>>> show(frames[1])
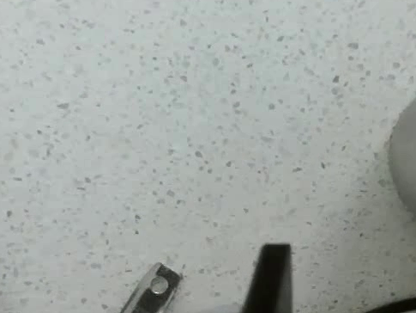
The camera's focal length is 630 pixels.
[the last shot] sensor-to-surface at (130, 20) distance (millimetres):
314
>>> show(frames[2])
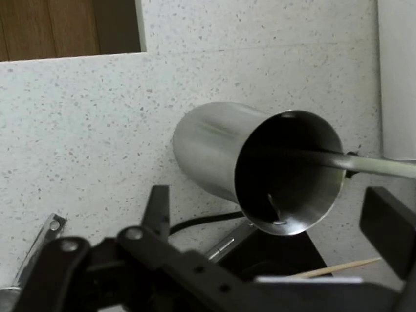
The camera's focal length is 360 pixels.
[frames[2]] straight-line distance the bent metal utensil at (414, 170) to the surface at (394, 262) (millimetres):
96
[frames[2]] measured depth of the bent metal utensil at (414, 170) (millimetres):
211
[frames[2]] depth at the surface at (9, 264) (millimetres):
327
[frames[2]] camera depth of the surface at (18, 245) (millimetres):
328
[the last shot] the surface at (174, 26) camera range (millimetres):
344
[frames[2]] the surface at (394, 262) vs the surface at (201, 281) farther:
surface at (394, 262)
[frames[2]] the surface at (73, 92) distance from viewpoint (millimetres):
323
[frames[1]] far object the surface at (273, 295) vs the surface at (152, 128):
surface at (152, 128)
